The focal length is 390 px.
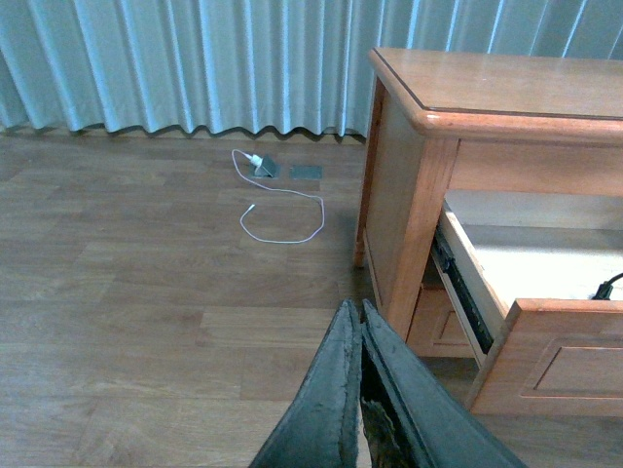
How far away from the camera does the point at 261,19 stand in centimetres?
143.0

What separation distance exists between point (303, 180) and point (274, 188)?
121mm

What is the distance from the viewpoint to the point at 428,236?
48.1 centimetres

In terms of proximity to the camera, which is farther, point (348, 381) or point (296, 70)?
point (296, 70)

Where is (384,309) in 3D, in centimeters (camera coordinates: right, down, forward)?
(11.3, 10.6, 59.3)

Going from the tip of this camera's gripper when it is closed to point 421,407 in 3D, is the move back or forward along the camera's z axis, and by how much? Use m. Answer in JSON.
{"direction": "back", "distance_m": 0.036}

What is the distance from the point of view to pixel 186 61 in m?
1.493

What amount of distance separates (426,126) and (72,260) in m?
0.932

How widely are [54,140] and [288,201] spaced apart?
1.048 meters

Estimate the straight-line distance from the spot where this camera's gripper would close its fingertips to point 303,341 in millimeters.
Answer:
715

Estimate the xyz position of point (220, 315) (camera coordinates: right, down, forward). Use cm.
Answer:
(-19.6, 16.3, 84.0)

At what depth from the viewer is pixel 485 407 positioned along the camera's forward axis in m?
0.370

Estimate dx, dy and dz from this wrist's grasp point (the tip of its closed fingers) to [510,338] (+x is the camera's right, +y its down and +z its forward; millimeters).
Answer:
(151, 58, 208)

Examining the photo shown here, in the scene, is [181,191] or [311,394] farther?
[181,191]

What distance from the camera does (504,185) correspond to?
43.9 cm

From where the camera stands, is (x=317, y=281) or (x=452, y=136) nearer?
(x=452, y=136)

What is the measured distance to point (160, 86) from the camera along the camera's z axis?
1546 mm

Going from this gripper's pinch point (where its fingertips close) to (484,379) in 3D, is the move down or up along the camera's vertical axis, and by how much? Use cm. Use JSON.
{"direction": "down", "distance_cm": 10.4}

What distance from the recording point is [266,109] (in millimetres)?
1635

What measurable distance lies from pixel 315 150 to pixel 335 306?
910mm

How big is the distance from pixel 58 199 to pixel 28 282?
39.5 cm

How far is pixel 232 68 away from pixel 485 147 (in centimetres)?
135.1

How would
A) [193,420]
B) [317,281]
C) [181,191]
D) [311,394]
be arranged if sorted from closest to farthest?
[311,394] < [193,420] < [317,281] < [181,191]

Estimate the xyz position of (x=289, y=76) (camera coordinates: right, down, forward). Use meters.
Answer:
(-0.085, -0.650, 1.544)

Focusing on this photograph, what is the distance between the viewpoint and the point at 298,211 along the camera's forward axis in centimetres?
121.0

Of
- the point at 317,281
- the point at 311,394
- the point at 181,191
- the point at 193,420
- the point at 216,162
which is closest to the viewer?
the point at 311,394

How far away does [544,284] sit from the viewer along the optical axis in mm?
484
